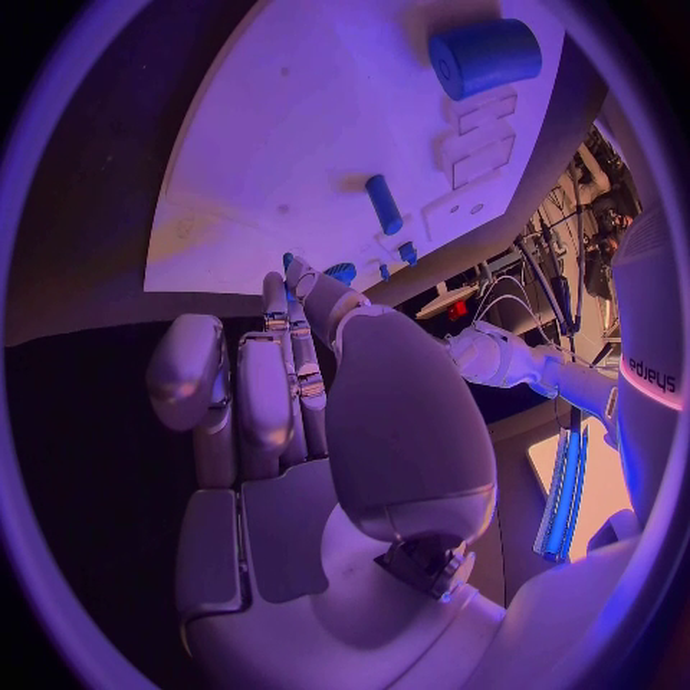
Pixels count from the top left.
Prompt: Tell me if the point at column 352, row 191 is beyond 20 cm from the camera.
Response: Nope

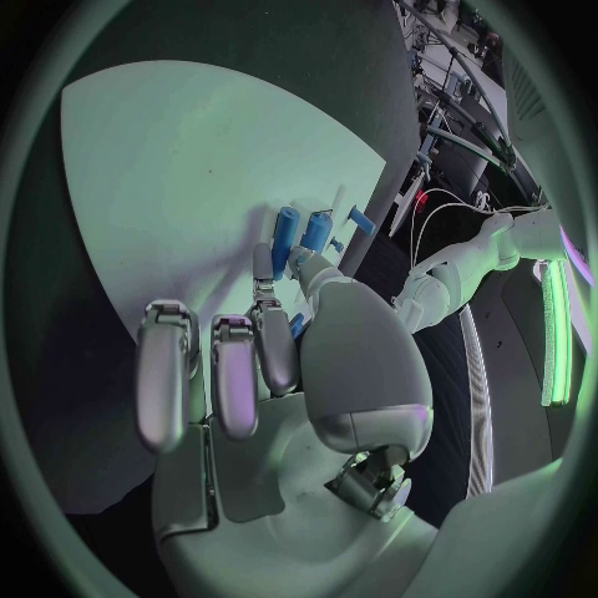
Prompt: Tell me if the point at column 267, row 223 is beyond 6 cm from the camera.
Response: Yep

